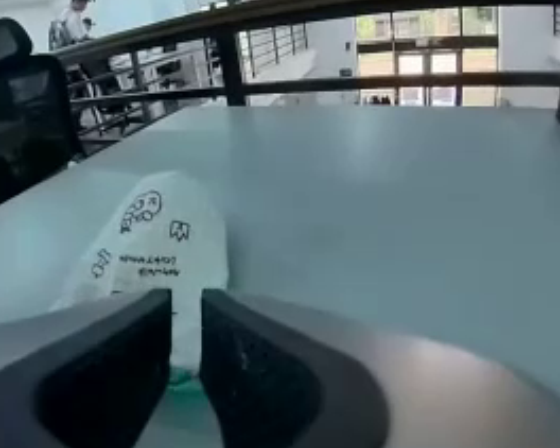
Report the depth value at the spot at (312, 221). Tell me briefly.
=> The z-distance from the camera to the spot at (312, 221) is 36.5 centimeters.
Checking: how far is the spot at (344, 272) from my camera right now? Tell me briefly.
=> The distance between the lens and the spot at (344, 272) is 30.0 centimeters.
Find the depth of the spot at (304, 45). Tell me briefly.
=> The spot at (304, 45) sits 589.8 centimeters from the camera.
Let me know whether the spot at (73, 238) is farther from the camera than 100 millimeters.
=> Yes.
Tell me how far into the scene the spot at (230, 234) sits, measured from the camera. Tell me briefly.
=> The depth of the spot at (230, 234) is 35.0 centimeters.
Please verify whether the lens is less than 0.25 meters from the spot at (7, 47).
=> No.
